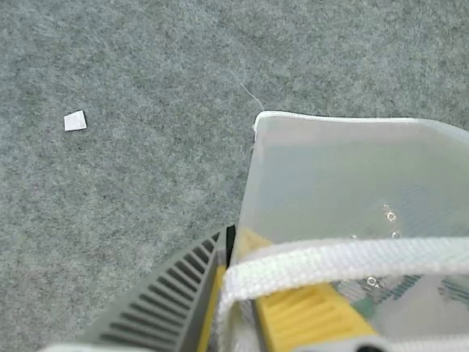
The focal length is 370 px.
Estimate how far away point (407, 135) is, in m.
0.213
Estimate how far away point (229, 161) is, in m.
0.275
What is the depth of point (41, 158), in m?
0.260
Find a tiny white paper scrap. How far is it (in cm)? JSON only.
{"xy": [75, 122], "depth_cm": 26.1}
